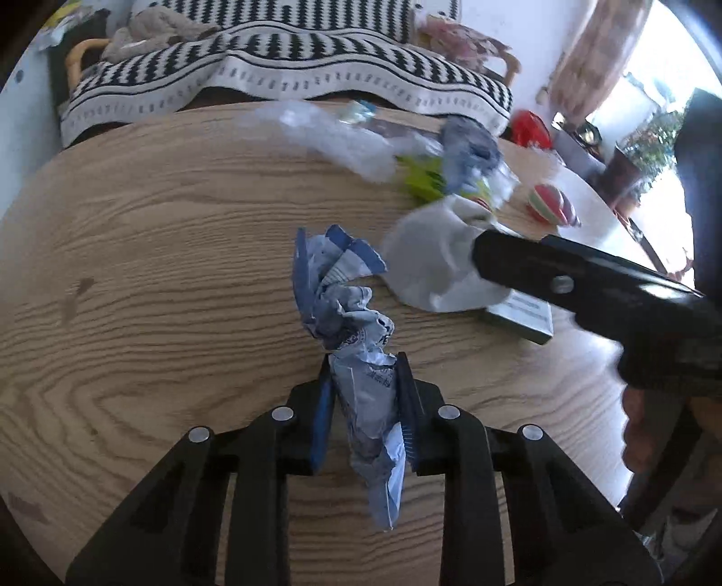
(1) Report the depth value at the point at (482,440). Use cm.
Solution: 6.3 cm
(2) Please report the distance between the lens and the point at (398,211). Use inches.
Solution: 8.1 in
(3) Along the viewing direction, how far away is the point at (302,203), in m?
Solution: 0.189 m
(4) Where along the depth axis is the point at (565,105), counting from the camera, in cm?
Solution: 143.6 cm
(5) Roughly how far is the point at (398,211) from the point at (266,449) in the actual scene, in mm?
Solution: 186 mm
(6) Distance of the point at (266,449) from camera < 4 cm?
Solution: no
